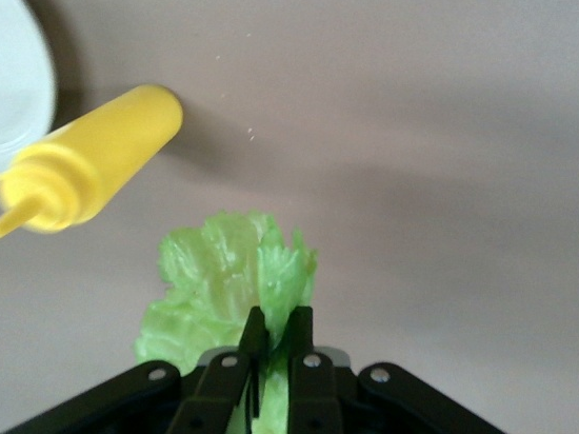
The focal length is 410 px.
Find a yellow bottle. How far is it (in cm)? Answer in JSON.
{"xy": [65, 176], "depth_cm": 19.0}
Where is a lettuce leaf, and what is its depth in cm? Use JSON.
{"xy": [228, 265], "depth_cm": 15.4}
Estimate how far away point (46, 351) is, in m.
0.448
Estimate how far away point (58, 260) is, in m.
0.393
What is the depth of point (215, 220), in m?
0.163
